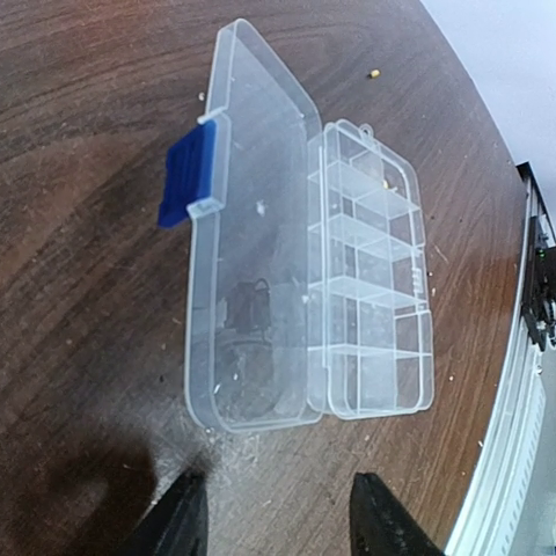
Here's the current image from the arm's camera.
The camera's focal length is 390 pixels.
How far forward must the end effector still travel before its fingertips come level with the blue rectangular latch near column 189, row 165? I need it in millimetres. 36mm
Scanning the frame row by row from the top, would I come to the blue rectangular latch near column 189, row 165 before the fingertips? yes
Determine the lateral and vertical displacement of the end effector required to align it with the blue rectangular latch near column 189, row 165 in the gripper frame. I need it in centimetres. 2.3cm to the left, then 7.7cm up
